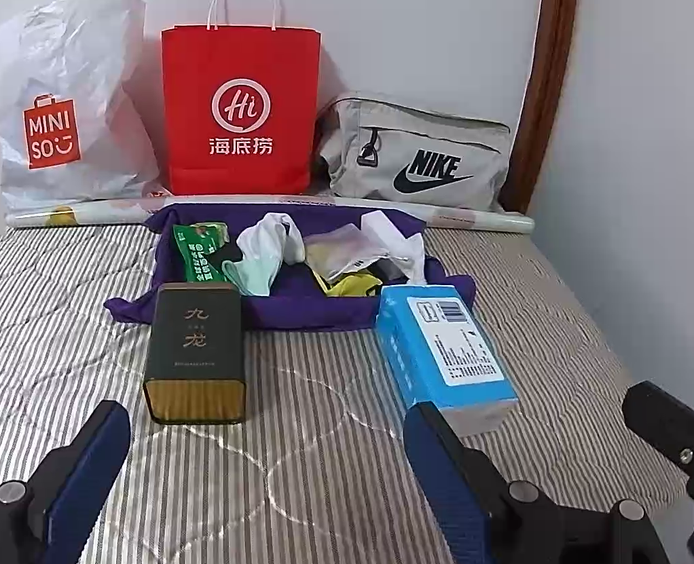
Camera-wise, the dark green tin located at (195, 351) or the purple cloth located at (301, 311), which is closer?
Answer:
The dark green tin
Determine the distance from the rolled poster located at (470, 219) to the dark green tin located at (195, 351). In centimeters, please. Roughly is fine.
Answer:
52 centimeters
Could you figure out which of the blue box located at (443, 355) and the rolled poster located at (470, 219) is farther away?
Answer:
The rolled poster
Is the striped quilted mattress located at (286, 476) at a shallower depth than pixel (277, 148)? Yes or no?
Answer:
Yes
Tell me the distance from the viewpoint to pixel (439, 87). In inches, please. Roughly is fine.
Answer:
29 inches
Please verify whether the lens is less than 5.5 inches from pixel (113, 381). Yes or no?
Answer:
No
